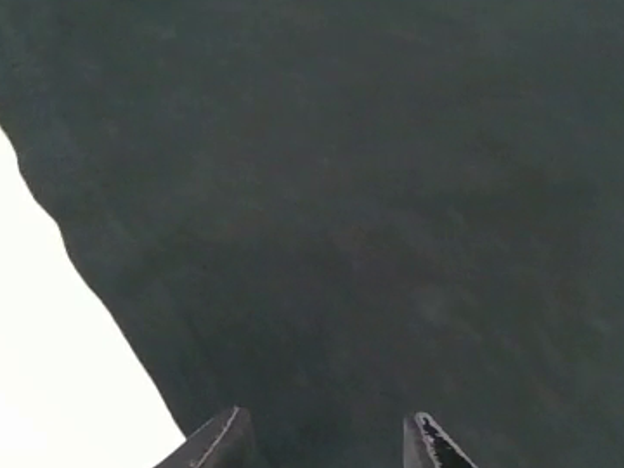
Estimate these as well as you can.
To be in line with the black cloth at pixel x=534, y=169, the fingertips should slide 2.3 inches to the right.
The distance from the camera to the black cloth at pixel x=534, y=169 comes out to 7.7 inches.
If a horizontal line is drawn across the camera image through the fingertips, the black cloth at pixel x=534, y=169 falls above it.
